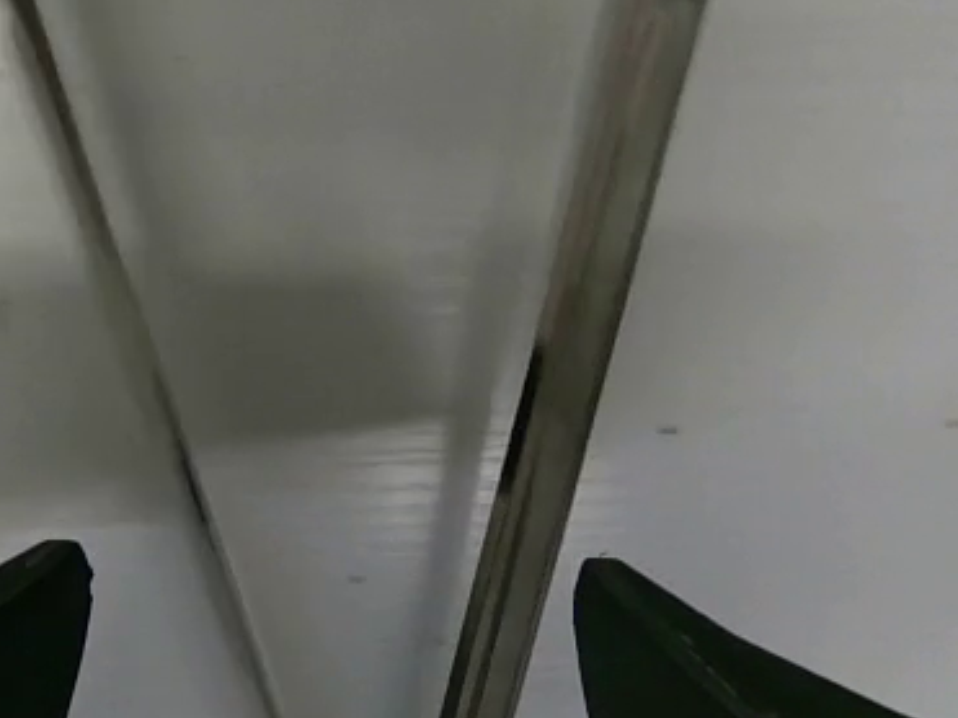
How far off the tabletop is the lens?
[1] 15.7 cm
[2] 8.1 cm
[1]
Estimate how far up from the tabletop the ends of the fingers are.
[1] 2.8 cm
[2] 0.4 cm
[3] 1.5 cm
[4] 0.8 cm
[1]
